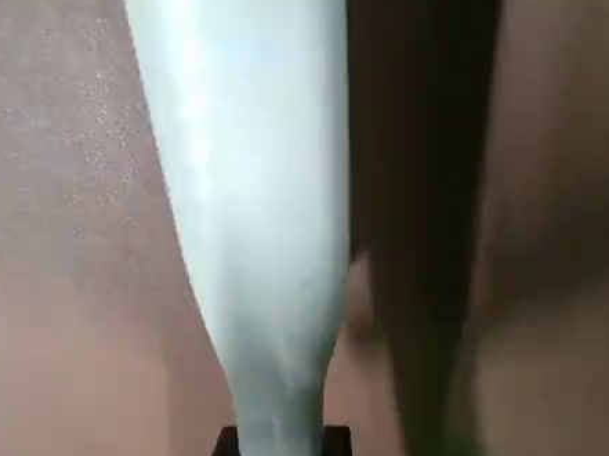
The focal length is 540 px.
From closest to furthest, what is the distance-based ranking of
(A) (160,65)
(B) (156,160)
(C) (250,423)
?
(A) (160,65)
(C) (250,423)
(B) (156,160)

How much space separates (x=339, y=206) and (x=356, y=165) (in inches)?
2.25

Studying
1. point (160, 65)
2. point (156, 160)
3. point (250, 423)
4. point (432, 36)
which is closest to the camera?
point (160, 65)

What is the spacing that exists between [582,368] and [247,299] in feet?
0.429

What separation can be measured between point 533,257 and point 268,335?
0.309ft

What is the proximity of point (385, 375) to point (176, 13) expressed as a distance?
0.144m

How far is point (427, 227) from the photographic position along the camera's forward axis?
162 millimetres

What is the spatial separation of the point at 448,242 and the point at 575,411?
0.082m

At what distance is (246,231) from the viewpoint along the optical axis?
0.320 ft

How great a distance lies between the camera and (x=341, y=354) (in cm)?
18.7

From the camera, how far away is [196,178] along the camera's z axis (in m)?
0.095

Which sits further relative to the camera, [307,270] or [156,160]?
[156,160]

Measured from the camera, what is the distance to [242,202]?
0.095 metres

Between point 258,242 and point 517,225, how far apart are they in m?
0.092

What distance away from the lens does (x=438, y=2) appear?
0.136m

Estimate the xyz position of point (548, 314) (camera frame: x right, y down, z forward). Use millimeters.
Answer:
(79, 28, 168)

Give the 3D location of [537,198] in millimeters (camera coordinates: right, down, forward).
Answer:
(67, -8, 152)

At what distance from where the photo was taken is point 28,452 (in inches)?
9.45

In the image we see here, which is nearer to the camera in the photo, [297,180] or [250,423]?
[297,180]

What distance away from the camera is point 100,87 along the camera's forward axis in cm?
15.9

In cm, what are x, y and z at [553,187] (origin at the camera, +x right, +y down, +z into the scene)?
(7.0, -1.2, 15.0)

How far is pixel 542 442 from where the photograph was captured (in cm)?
19.1

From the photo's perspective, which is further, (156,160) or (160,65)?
(156,160)
